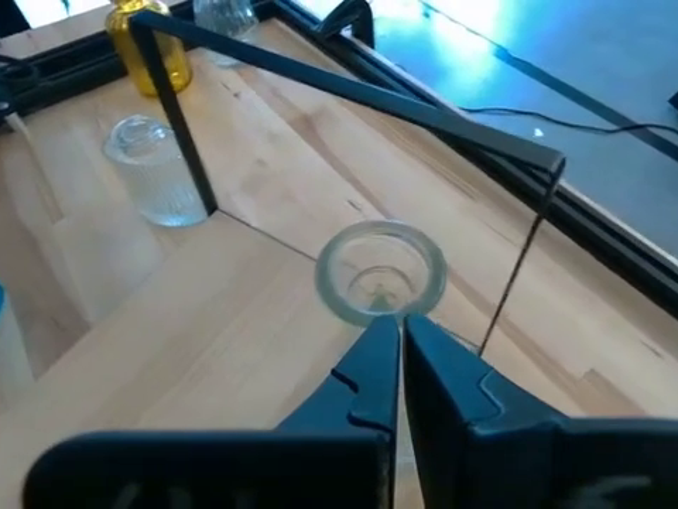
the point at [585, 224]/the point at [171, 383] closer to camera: point at [171, 383]
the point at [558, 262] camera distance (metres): 0.328
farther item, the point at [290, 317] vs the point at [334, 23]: point at [334, 23]
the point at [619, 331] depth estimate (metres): 0.293
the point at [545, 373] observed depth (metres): 0.281
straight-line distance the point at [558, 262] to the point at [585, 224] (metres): 0.035
